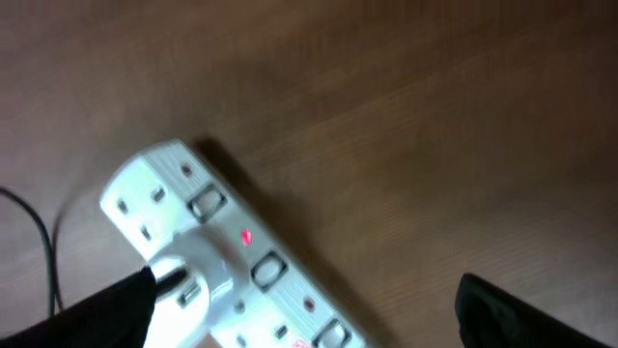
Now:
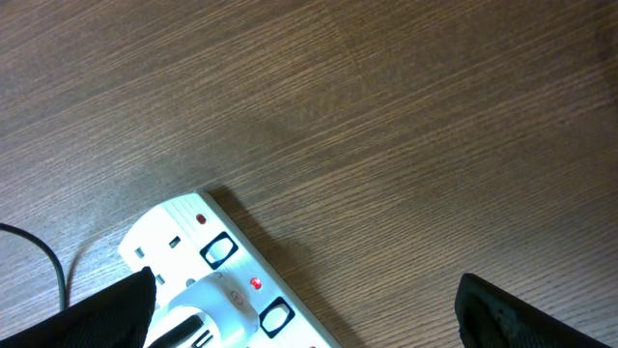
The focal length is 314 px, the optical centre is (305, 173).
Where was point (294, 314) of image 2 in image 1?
[288, 267]
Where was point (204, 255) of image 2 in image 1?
[191, 209]
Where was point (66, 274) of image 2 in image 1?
[50, 232]
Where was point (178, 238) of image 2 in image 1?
[162, 191]
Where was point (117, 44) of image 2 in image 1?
out of view
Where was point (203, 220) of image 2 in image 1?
[189, 173]
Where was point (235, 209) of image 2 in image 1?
[224, 160]
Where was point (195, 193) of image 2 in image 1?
[180, 145]
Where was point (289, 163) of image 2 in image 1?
[280, 111]
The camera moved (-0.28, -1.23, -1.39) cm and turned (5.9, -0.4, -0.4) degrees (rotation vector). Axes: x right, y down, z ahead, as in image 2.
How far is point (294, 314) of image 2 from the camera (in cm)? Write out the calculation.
Same point in image 1: (288, 267)
Lens distortion: small
Without the rotation = (288, 267) rotated by (-5.9, 0.4, 0.4) degrees = (289, 303)
Shift in y = 303 - 314 = -11 px
Pixels from centre = 303 - 173 = 130 px
Depth = (focal length * move down - pixels from centre * move ahead) / shift = (314 * (-1.23) - 130 * (-1.39)) / (-11) = (-386.22 - (-180.7)) / (-11) = -205.52 / (-11) = 18.7 cm
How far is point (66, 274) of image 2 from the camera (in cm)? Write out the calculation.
Same point in image 1: (50, 232)
Lens distortion: small
Without the rotation = (50, 232) rotated by (-5.9, 0.4, 0.4) degrees = (47, 264)
Shift in x = 47 - 66 = -19 px
Pixels from centre = 47 - 305 = -258 px
Depth = (focal length * move right - pixels from centre * move ahead) / shift = (314 * (-0.28) - (-258) * (-1.39)) / (-19) = (-87.92 - 358.62) / (-19) = -446.54 / (-19) = 23.5 cm
